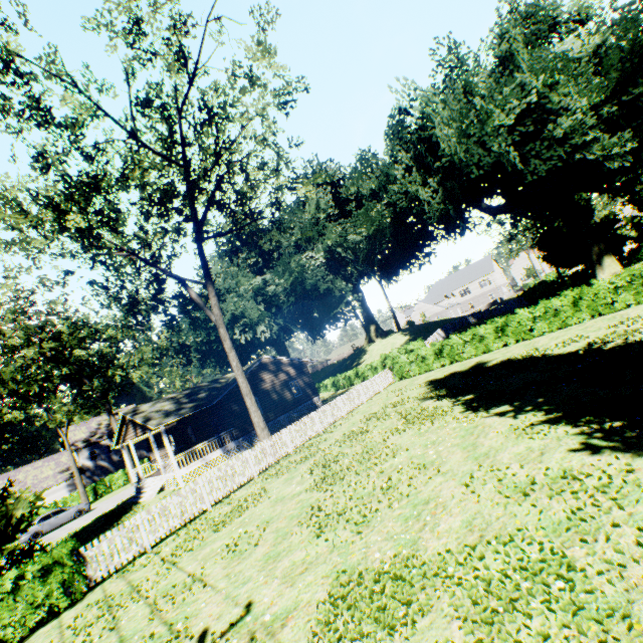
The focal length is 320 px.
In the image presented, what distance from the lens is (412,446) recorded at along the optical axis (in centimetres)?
1085

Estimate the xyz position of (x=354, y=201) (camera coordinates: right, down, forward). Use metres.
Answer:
(4.81, -17.67, 47.31)

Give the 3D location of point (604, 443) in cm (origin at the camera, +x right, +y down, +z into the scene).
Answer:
(569, 245, 646)

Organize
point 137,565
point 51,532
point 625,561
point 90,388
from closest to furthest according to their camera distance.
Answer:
point 625,561
point 137,565
point 51,532
point 90,388

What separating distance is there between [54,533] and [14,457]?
7076 centimetres

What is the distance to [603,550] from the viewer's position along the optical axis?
423 centimetres

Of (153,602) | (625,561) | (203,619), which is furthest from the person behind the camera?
(153,602)

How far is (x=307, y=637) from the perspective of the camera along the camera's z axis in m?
4.84

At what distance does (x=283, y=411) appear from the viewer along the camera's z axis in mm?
29516

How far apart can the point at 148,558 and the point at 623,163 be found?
111ft

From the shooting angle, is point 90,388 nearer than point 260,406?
No

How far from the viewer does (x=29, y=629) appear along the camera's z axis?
31.7 feet

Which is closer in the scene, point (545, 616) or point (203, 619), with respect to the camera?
point (545, 616)

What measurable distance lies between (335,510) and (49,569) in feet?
29.8

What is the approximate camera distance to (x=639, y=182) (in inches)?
1168

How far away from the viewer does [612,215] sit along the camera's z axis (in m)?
44.3

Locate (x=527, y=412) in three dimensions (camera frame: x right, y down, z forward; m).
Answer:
(6.12, 2.70, 9.53)

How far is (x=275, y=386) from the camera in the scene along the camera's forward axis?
30.0 meters

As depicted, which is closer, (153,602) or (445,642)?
(445,642)

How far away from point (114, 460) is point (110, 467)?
3.54 ft

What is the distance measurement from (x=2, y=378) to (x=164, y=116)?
37280 millimetres

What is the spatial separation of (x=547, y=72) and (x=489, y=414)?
72.4ft

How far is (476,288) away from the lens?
256 ft
